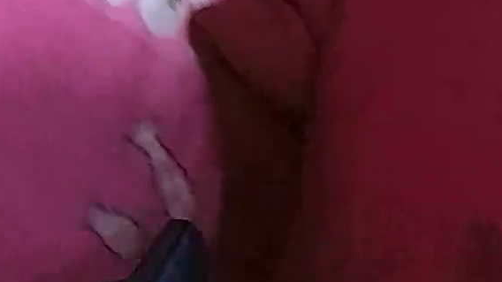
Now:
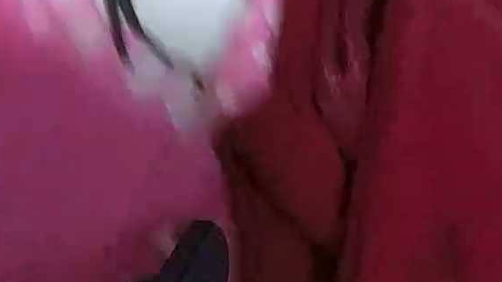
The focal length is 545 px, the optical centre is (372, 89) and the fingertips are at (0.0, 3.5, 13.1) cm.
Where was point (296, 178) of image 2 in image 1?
[267, 57]
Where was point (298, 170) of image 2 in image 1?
[268, 49]
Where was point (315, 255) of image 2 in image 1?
[284, 125]
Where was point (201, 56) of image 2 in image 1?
out of view
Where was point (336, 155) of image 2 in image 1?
[305, 36]
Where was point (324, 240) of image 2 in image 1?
[293, 108]
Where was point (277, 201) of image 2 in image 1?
[248, 79]
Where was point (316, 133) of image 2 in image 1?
[285, 17]
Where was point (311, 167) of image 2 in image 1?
[281, 46]
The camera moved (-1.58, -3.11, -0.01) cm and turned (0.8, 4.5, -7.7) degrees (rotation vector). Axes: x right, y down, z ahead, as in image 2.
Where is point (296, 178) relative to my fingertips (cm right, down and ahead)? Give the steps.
Match in image 1: (267, 57)
Lens distortion: small
Without the rotation = (267, 57) rotated by (-0.8, -4.5, 7.7) degrees = (227, 47)
Parallax in y = 47 - 178 = -131 px
Pixels from centre = 47 - 89 = -42 px
Depth = (focal length * move down - pixels from centre * move ahead) / parallax = (545 * (-3.11) - (-42) * (-0.01)) / (-131) = (-1694.95 - 0.42) / (-131) = -1695.37 / (-131) = 12.9 cm
Right of the camera = (x - centre x) * depth / focal length = (296 - 372) * 12.9 / 545 = -1.8 cm
Down from the camera = (y - centre y) * depth / focal length = (178 - 89) * 12.9 / 545 = 2.1 cm
From the fingertips = (right, down, depth) - fingertips = (-1.8, 2.1, 12.9) - (0.0, 3.5, 13.1) = (-1.8, -1.4, -0.2) cm
Between the fingers? maybe
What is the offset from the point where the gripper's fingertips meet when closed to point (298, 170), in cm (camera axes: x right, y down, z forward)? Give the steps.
Match in image 1: (268, 49)
Lens distortion: small
Without the rotation = (268, 49) rotated by (-0.8, -4.5, 7.7) degrees = (229, 39)
Parallax in y = 39 - 170 = -131 px
Pixels from centre = 39 - 89 = -50 px
Depth = (focal length * move down - pixels from centre * move ahead) / parallax = (545 * (-3.11) - (-50) * (-0.01)) / (-131) = (-1694.95 - 0.5) / (-131) = -1695.45 / (-131) = 12.9 cm
Right of the camera = (x - centre x) * depth / focal length = (298 - 372) * 12.9 / 545 = -1.8 cm
Down from the camera = (y - centre y) * depth / focal length = (170 - 89) * 12.9 / 545 = 1.9 cm
From the fingertips = (right, down, depth) - fingertips = (-1.8, 1.9, 12.9) - (0.0, 3.5, 13.1) = (-1.8, -1.6, -0.2) cm
Between the fingers? maybe
